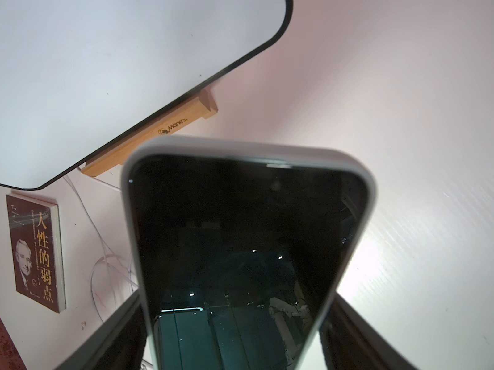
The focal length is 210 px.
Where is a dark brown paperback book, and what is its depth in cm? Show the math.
Location: (33, 216)
Opposite edges: (31, 198), (42, 304)
Apparent size = √((42 − 31)² + (304 − 198)²) = 107 px
Physical size ≈ 21.4 cm
Distance from the camera = focal length × physical size ÷ apparent size = 210 × 21.4 ÷ 107 = 42.0 cm
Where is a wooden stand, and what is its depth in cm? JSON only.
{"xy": [200, 107], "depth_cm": 20.3}
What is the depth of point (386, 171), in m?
0.202
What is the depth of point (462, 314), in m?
0.196
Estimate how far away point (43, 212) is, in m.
0.391
